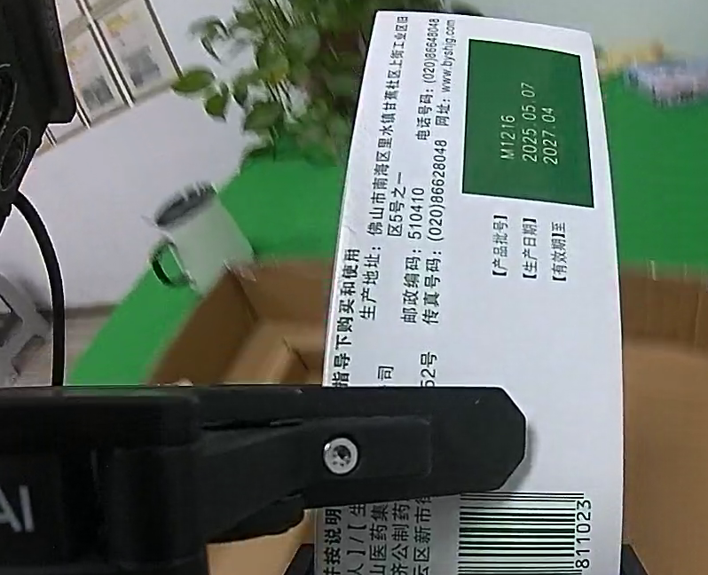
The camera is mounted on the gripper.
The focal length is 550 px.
Give a pixel on the white medicine box, and its distance along the optical axis in cm.
(479, 365), 11 centimetres
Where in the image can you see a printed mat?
I can't spot any printed mat.
Quick one: depth of the spot at (119, 367)? Round it.
approx. 65 centimetres
